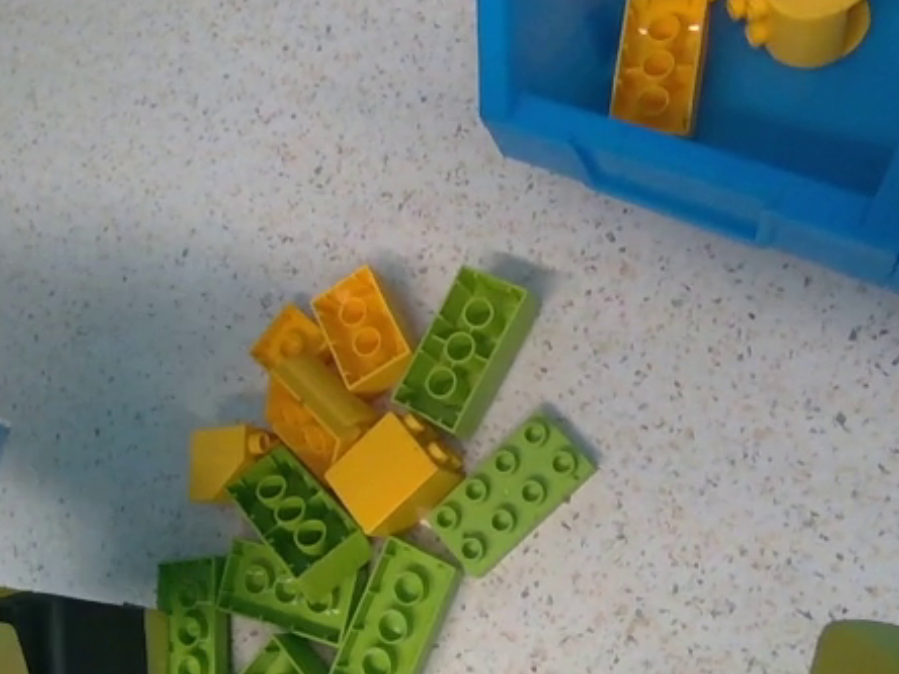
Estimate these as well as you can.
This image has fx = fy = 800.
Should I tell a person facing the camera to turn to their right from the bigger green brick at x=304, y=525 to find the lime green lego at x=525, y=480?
No.
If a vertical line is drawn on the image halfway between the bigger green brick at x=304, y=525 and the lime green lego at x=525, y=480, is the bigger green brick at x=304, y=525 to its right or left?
Left.
